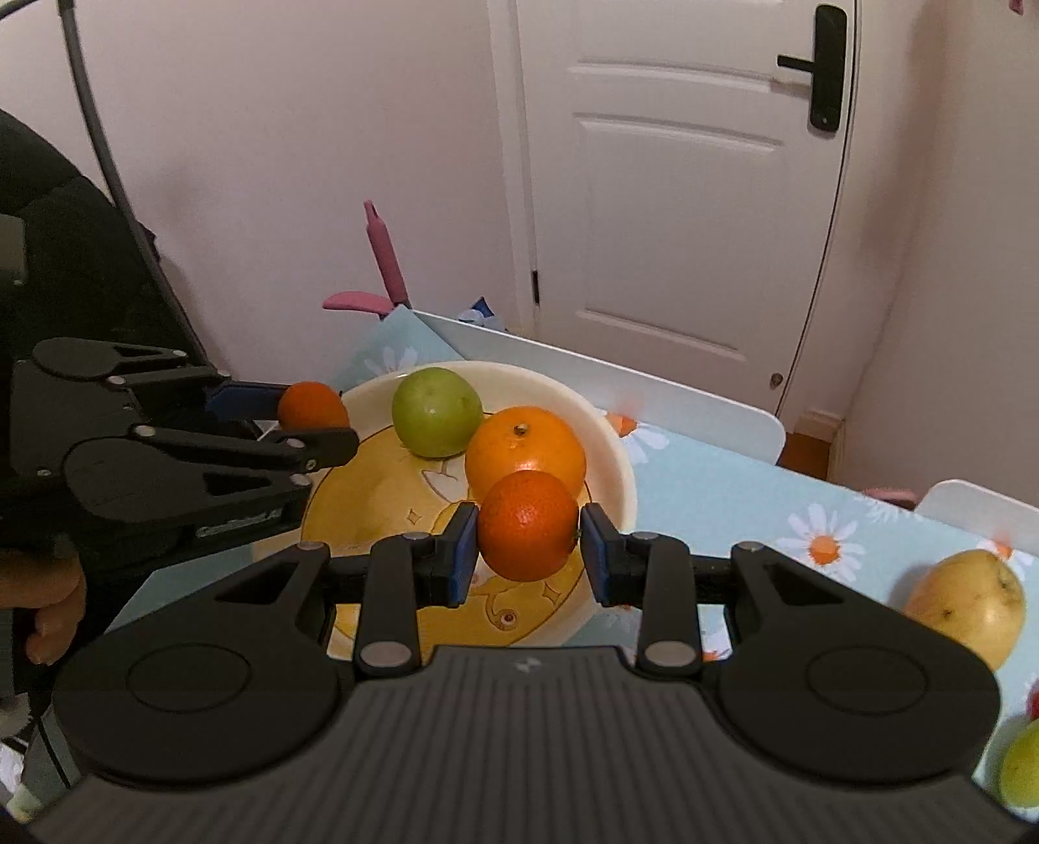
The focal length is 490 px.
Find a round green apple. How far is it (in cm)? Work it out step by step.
Position in the image: (438, 411)
Opposite edges: (410, 450), (458, 374)
Apparent span = sqrt((458 - 410)^2 + (450 - 374)^2) = 90 px
True span: about 5.2 cm
Distance = focal length * true span / apparent span = 490 * 5.2 / 90 = 28.3 cm
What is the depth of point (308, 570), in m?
0.08
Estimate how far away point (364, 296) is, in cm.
53.9
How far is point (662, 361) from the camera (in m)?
1.37
